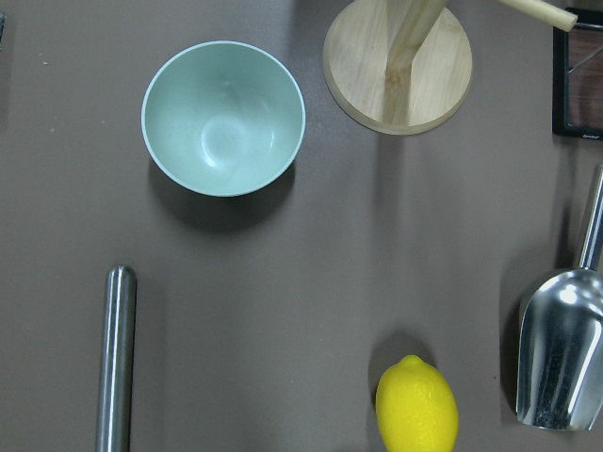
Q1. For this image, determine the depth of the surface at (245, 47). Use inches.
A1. approx. 14.5 inches

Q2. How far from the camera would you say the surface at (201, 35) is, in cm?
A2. approx. 42.8 centimeters

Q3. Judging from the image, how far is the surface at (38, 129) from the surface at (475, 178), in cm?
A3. approx. 41.7 centimeters

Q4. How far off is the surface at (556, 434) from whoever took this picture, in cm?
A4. approx. 39.4 centimeters

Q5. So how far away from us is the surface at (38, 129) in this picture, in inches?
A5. approx. 15.9 inches

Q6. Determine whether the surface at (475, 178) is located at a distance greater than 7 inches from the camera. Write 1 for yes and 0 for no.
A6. 1

